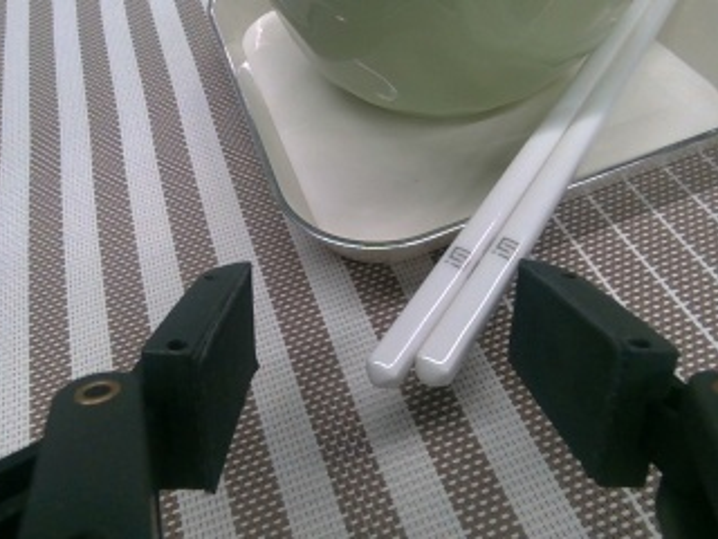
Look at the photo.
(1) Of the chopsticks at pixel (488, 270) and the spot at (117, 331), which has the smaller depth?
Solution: chopsticks at pixel (488, 270)
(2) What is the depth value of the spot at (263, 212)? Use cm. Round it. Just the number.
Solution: 15
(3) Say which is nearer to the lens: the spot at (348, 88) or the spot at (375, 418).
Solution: spot at (375, 418)
